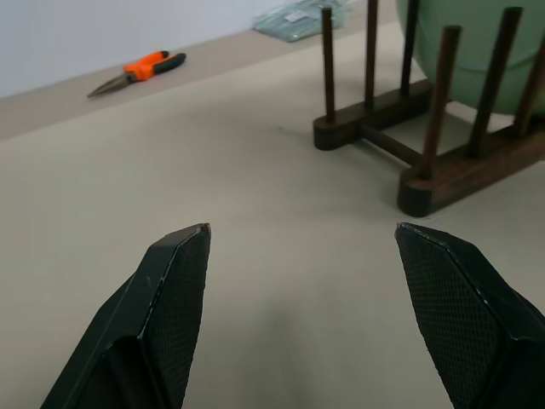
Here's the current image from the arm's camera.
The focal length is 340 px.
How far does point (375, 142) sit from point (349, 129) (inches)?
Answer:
0.9 inches
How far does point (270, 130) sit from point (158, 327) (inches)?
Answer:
9.5 inches
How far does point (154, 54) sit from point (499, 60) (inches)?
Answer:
18.4 inches
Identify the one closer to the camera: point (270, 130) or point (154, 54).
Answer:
point (270, 130)
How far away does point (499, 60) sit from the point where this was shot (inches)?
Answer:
6.4 inches
